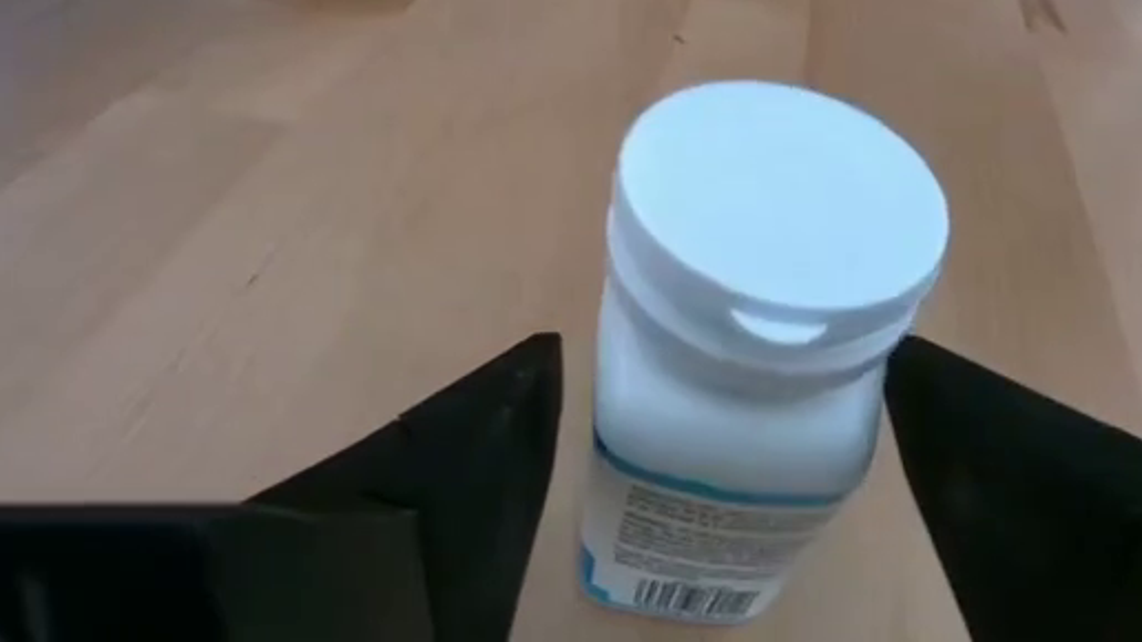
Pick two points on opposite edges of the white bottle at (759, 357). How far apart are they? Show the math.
Real span ≈ 3.6 cm
Edges: (600, 328), (881, 379)
Apparent span = √((881 - 600)² + (379 - 328)²) = 286 px
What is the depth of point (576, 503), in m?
0.139
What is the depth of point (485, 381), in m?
0.088
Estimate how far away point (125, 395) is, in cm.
14.1
